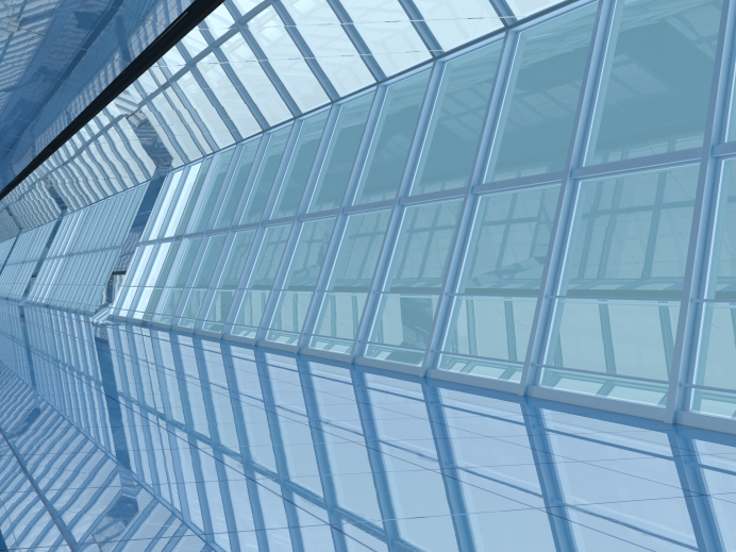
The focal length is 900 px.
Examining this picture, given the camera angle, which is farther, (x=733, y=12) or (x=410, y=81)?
(x=410, y=81)

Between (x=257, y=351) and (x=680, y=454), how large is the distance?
9.60m

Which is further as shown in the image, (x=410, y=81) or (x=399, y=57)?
(x=410, y=81)

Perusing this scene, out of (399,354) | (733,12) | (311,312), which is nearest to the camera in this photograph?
(733,12)

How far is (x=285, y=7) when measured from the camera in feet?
29.5

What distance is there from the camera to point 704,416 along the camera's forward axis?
7545 mm

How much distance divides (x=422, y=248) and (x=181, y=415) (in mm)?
31536

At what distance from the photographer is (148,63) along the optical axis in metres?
11.3

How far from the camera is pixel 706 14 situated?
51.8 metres

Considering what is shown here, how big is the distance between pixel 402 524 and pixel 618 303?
146 ft

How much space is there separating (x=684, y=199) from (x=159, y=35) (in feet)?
146

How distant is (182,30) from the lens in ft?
32.5

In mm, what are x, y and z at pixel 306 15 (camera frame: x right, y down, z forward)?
(-669, -2752, 9484)

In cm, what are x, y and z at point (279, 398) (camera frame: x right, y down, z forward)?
(-78, 101, 859)

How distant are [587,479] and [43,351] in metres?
9.94

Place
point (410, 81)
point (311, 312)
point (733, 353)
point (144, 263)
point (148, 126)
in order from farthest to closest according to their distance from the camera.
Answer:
point (733, 353)
point (410, 81)
point (144, 263)
point (148, 126)
point (311, 312)

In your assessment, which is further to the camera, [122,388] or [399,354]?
[399,354]

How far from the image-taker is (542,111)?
45.6 m

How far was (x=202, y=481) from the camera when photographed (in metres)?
4.84

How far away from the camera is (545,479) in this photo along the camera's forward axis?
206 inches

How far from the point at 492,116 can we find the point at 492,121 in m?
0.07

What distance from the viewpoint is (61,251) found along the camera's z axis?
41783mm

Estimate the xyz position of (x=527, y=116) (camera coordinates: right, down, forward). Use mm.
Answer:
(7974, -7738, 44863)
